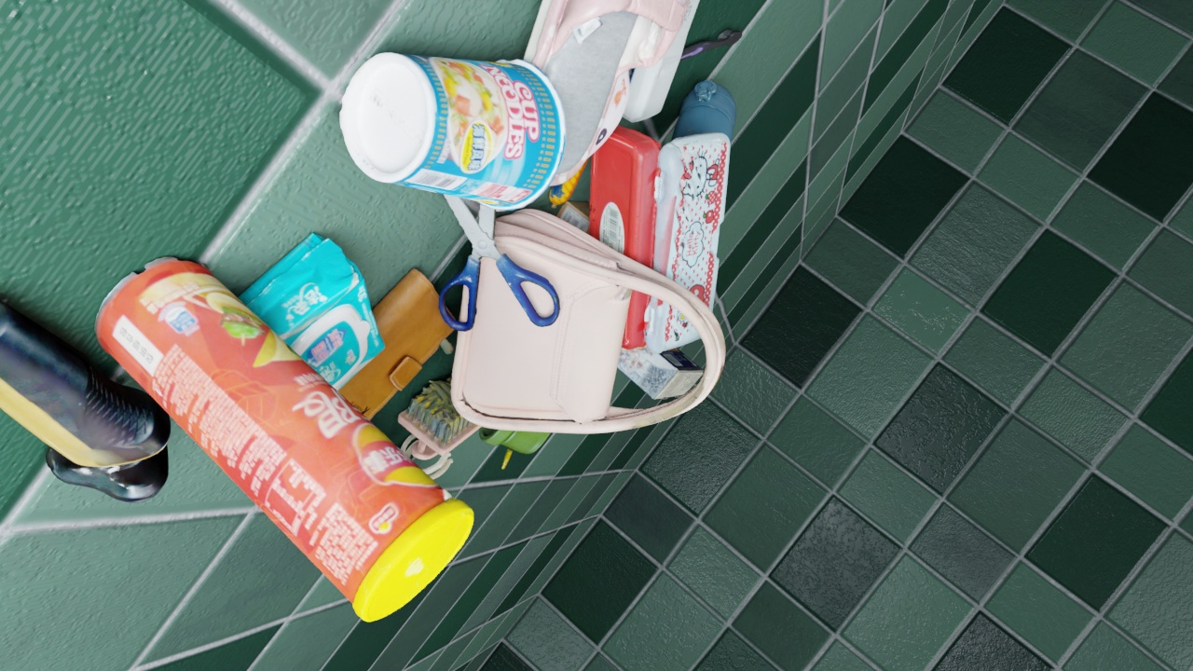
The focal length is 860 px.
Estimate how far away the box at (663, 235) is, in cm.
78.2
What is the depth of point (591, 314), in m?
0.71
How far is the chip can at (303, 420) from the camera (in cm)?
44.1
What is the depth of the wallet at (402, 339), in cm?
71.3
